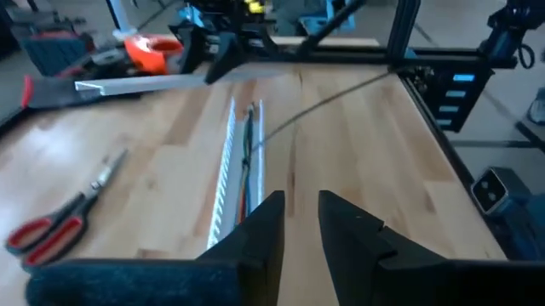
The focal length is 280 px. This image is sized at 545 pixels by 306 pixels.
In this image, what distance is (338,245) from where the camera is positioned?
0.256ft

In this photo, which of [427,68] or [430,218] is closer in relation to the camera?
[430,218]

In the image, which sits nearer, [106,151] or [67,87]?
[106,151]

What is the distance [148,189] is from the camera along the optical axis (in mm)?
373

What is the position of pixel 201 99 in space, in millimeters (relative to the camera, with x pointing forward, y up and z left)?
(551, 112, 146)

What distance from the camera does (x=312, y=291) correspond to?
0.272m

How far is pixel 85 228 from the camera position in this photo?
0.324m

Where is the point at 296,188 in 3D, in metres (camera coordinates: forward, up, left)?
(0.374, -0.045, -0.030)

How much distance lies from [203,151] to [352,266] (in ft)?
1.270

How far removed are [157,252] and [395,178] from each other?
0.320m

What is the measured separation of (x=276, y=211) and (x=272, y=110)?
0.445 metres

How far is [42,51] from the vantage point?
2.295 meters

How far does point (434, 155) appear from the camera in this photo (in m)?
0.423

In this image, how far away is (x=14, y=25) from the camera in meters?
3.134

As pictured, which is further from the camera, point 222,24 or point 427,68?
point 427,68

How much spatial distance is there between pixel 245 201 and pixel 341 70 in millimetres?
438

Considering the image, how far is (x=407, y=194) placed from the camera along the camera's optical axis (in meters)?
0.365

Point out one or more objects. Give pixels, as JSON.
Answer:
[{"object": "cables", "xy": [248, 145]}]
